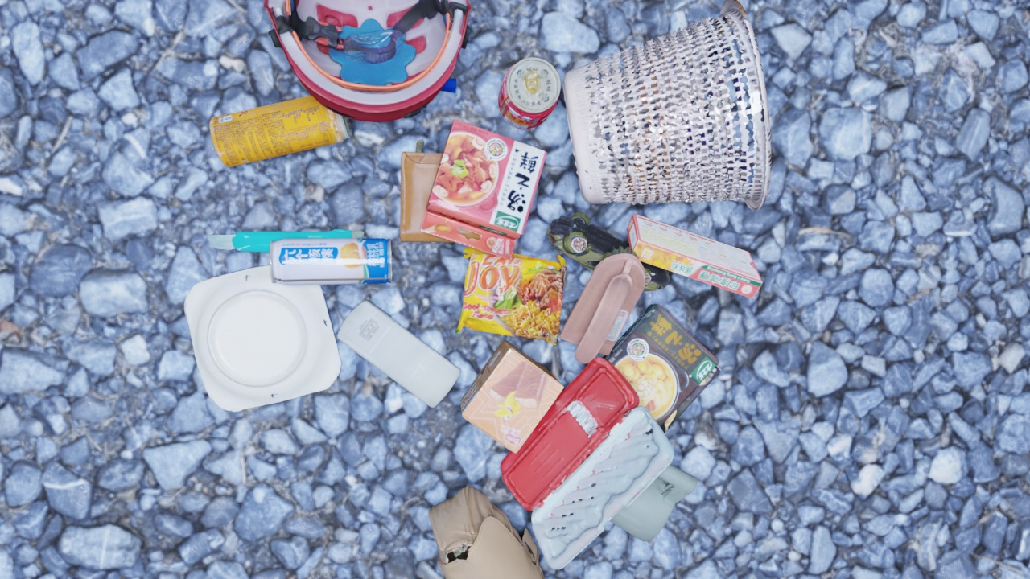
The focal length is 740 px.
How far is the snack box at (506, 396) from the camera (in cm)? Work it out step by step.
Edge pixels: (535, 361), (484, 432)
Real span across the view: about 10.2 cm
Apparent span = sqrt((535 - 484)^2 + (432 - 361)^2) = 87 px
Distance = focal length * real span / apparent span = 740 * 10.2 / 87 = 86.8 cm
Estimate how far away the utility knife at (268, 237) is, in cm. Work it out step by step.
Edge pixels: (207, 240), (362, 237)
Real span across the view: about 18.3 cm
Apparent span = sqrt((362 - 207)^2 + (240 - 237)^2) = 155 px
Distance = focal length * real span / apparent span = 740 * 18.3 / 155 = 87.4 cm
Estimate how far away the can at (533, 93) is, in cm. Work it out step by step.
Edge pixels: (529, 57), (529, 128)
Real span across the view: about 8.2 cm
Apparent span = 128 - 57 = 71 px
Distance = focal length * real span / apparent span = 740 * 8.2 / 71 = 85.5 cm
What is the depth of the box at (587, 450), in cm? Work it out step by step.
Edge pixels: (532, 533), (653, 418)
Real span across the view: about 18.7 cm
Apparent span = sqrt((653 - 532)^2 + (533 - 418)^2) = 167 px
Distance = focal length * real span / apparent span = 740 * 18.7 / 167 = 82.9 cm
